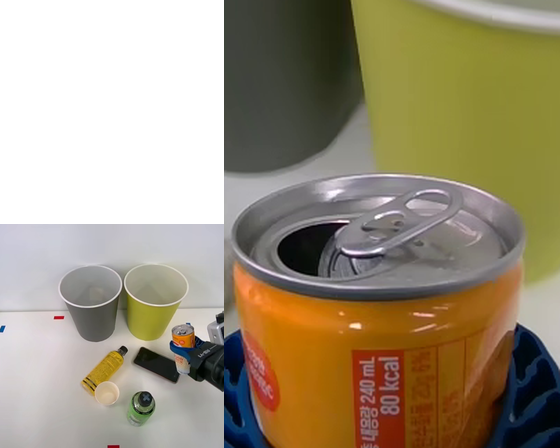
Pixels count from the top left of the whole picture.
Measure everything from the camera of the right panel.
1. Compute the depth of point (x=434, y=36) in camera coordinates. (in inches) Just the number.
8.2
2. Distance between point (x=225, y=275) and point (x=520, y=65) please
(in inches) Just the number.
8.8
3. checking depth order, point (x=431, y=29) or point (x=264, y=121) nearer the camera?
point (x=431, y=29)
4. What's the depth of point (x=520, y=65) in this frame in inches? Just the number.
8.1
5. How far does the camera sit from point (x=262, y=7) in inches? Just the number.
11.8
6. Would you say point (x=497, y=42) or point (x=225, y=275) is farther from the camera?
point (x=225, y=275)
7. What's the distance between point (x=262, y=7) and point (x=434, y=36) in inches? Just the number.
5.6
